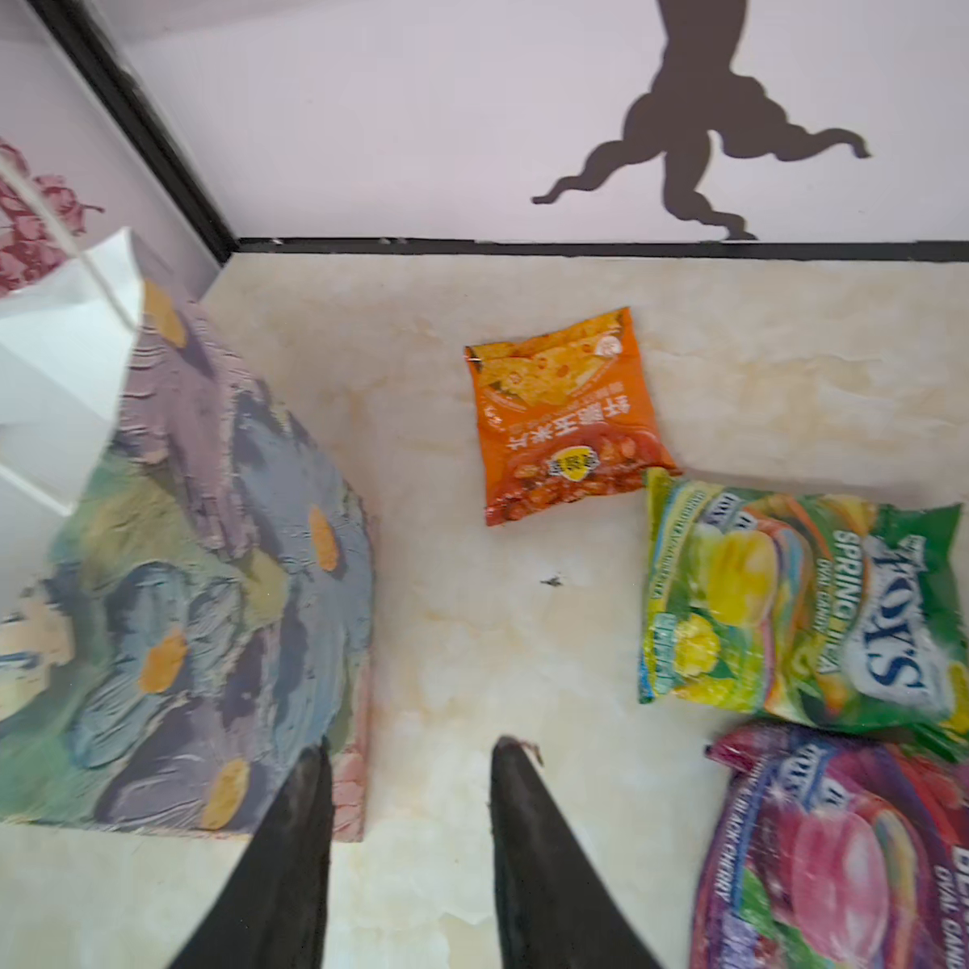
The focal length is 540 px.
**Which way in the frame, right or left, does the green packet seen at (x=803, y=596) need to be nudged to align with the gripper?**
left

**If the goal is clearance from the small orange packet seen at (x=564, y=410), is the correct sideways move for the gripper right or left?**
left

**Is the purple packet seen at (x=895, y=857) farther than 100 millimeters from the gripper's fingertips by straight-line distance? Write 1 for yes and 0 for no.**
1

**If the robot picked up the green packet seen at (x=803, y=596) and carried it to the small orange packet seen at (x=564, y=410), would that object end up farther from the camera or closer to it than where it started?**
farther

**Direction in the image for moving the small orange packet seen at (x=564, y=410) to the green packet seen at (x=803, y=596)? Answer up or down.**
down

